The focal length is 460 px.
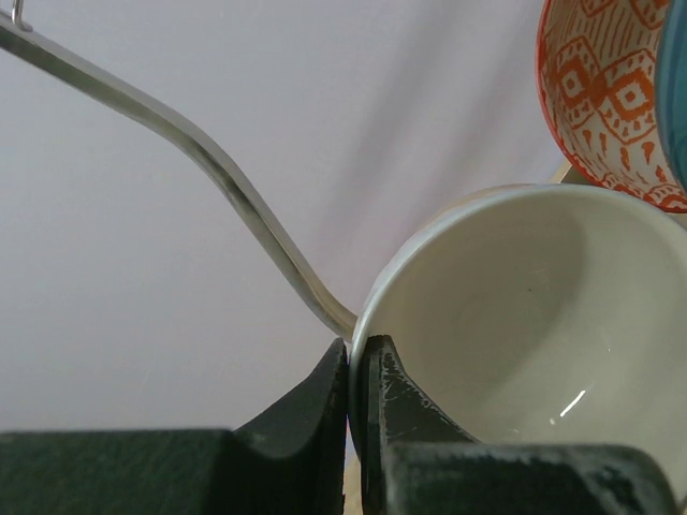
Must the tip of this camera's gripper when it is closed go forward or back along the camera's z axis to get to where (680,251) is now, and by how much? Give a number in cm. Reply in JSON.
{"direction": "back", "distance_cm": 2.3}

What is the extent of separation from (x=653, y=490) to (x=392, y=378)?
7.4 centimetres

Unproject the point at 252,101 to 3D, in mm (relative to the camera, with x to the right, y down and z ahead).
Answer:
(-76, -134, 406)

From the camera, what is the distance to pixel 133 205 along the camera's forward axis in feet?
1.450

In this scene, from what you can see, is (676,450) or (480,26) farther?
(480,26)

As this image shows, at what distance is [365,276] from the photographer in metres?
0.463

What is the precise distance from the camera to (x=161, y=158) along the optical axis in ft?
1.394

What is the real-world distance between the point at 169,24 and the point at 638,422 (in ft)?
1.358

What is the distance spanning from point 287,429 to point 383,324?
0.218 ft

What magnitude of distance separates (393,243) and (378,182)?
61mm

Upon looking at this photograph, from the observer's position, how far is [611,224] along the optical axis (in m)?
0.131

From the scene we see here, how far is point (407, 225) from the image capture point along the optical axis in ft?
1.455

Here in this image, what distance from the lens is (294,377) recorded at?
0.509 metres

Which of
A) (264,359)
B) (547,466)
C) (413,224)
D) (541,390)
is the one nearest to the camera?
(547,466)

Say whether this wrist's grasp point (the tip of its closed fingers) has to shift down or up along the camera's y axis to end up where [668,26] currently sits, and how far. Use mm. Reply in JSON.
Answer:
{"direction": "up", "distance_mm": 78}

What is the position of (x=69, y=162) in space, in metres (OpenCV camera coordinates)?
(-0.239, -0.083, 0.430)

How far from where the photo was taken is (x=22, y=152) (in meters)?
0.428

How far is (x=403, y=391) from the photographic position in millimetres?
94

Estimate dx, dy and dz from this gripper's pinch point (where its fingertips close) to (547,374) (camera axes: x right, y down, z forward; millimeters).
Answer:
(66, 17, 13)

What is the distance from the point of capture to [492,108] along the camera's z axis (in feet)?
1.307

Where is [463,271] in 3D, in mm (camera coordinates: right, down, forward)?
(40, 5, 149)

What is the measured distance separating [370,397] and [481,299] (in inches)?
3.02

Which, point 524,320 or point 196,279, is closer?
point 524,320

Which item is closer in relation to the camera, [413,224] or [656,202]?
[656,202]

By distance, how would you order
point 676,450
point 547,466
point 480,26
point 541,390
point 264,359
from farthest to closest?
point 264,359, point 480,26, point 541,390, point 676,450, point 547,466

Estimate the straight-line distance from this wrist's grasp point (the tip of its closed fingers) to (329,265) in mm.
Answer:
314

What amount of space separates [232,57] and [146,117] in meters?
0.200
